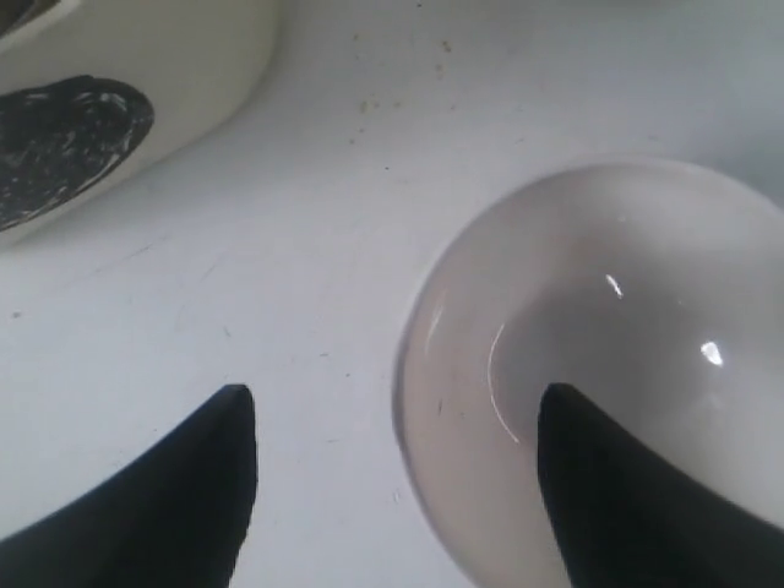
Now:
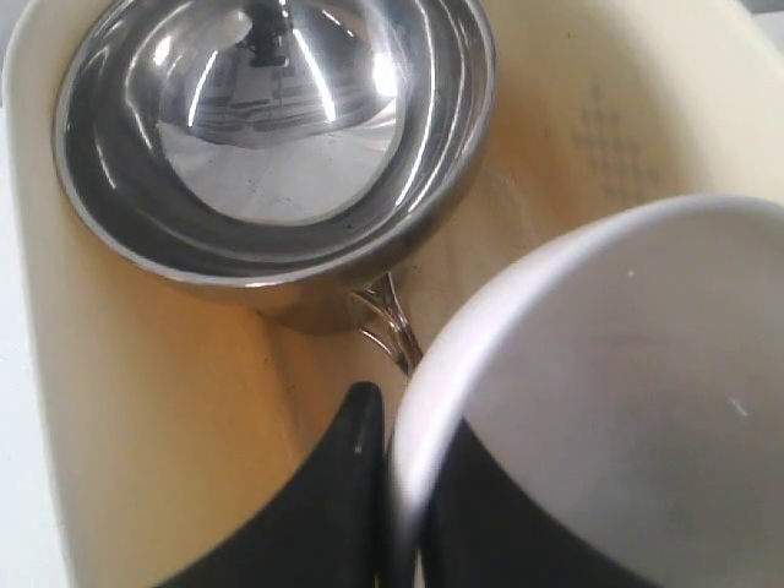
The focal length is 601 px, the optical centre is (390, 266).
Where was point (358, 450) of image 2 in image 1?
on the gripper
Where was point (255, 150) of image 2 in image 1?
out of view
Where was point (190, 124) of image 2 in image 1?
out of view
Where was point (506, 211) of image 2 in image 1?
out of view
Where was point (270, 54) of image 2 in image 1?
out of view
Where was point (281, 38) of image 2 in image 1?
out of view
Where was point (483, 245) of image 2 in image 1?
out of view
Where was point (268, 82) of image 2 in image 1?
out of view
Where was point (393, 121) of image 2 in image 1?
out of view
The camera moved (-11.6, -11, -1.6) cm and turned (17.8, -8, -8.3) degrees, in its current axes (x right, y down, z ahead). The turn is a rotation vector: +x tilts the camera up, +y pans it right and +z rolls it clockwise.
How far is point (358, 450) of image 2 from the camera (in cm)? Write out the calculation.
In image 1: it moves with the camera, so can't triangulate
Depth by eye ≈ 8.9 cm
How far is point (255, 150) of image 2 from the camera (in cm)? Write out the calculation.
In image 1: out of view, so can't triangulate
Depth by eye ≈ 18.0 cm
